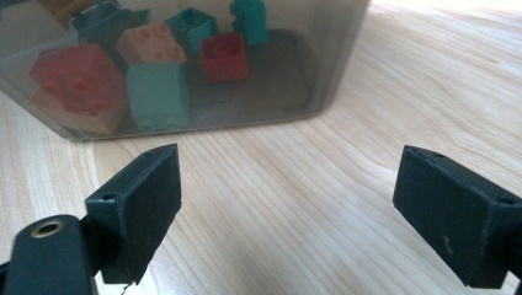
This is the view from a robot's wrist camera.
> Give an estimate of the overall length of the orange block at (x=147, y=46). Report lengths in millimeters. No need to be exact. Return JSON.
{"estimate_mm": 28}
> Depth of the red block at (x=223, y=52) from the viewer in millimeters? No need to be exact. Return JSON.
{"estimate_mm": 131}
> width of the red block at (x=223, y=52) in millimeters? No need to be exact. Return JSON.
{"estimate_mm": 22}
